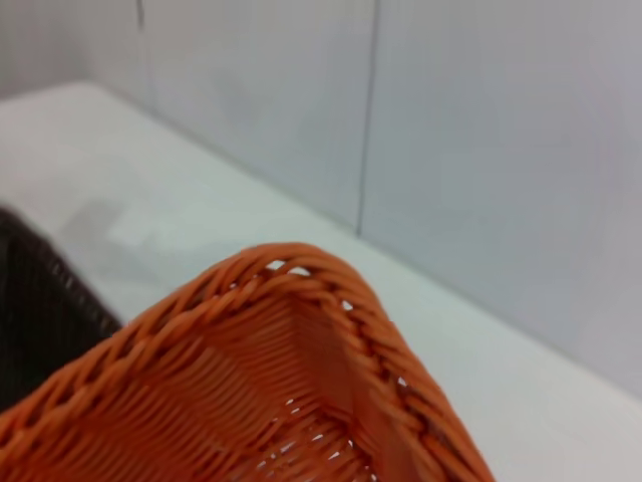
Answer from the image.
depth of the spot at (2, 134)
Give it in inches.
about 33.7 inches
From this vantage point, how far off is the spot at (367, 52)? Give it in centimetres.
about 57.8 centimetres
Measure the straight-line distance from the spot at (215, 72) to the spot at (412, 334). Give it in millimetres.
about 421 millimetres
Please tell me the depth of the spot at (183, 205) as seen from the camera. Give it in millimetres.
about 729 millimetres
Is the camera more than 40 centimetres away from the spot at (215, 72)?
yes
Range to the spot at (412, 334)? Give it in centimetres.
about 56.8 centimetres
